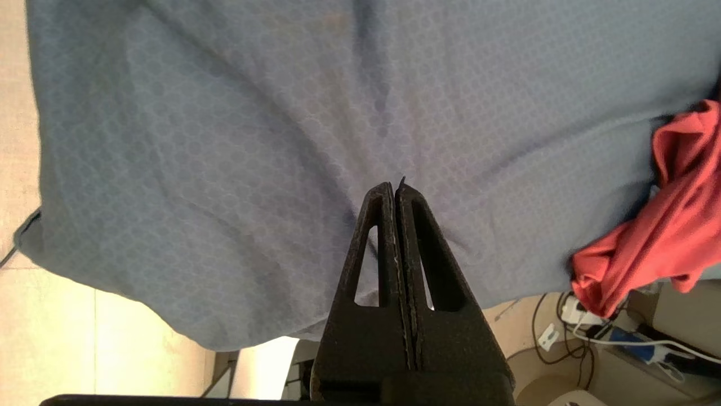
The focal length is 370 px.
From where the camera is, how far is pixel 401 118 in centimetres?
19.9

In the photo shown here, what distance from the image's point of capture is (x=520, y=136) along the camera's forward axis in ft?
0.82

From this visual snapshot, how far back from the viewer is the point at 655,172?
0.33 metres

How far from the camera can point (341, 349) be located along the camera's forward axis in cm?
7.5

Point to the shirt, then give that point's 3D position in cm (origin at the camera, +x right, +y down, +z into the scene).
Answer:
[671,226], at (27.1, 1.7, 31.7)

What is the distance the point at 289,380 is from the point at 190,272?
0.51 m

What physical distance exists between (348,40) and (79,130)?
0.442ft

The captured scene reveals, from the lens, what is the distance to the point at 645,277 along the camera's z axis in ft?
1.12

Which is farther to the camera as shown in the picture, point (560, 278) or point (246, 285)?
point (560, 278)

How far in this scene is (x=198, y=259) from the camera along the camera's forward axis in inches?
7.84

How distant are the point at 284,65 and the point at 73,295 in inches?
28.05

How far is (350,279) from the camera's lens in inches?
3.64

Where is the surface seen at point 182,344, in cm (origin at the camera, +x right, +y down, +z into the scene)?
(-36.6, 28.3, 75.2)

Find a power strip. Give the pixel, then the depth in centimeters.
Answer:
(572, 311), 117.1 centimeters

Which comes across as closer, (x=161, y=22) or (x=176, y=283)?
(x=161, y=22)

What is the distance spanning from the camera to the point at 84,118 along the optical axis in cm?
17.0

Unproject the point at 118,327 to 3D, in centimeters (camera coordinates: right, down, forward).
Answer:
(-45.8, 22.7, 68.8)

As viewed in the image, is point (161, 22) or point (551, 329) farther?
point (551, 329)

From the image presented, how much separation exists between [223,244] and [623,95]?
0.31m
